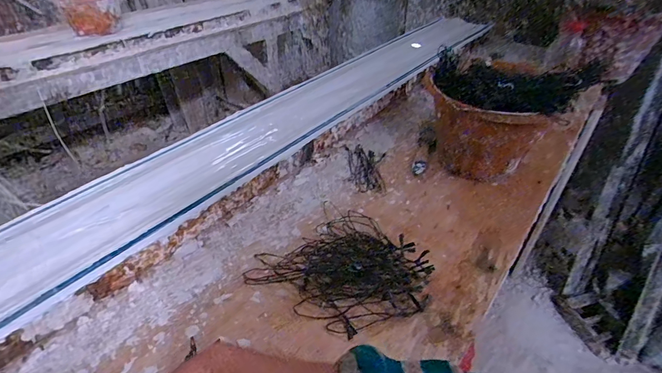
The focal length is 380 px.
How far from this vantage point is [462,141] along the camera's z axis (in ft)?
2.25

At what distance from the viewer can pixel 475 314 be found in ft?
1.62

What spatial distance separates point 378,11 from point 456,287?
1.79 m

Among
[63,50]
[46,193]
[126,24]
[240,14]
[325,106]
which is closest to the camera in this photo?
[325,106]

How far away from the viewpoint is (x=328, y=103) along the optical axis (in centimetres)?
82.2

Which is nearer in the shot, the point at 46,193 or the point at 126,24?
the point at 126,24

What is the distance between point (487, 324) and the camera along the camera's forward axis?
1470 mm

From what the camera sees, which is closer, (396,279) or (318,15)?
(396,279)

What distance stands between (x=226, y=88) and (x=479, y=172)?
203.3 centimetres

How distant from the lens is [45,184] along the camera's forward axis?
210.7 cm

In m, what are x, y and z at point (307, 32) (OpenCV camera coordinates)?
(-0.139, -0.929, 2.271)

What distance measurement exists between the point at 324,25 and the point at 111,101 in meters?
1.39

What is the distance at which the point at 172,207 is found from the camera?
0.58 m

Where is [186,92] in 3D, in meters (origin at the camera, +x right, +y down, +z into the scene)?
(-0.944, -0.612, 2.450)

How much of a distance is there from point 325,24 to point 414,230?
189.8cm

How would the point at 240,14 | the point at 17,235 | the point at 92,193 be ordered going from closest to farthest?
the point at 17,235, the point at 92,193, the point at 240,14

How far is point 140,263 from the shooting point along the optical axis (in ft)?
1.70

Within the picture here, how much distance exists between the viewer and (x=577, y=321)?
1323 mm

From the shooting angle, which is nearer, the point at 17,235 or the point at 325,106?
the point at 17,235

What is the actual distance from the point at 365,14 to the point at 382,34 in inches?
5.97

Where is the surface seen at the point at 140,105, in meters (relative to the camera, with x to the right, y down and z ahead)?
(-1.236, -0.527, 2.439)

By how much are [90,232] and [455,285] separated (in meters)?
0.51

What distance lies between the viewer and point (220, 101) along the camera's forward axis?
246.0 cm
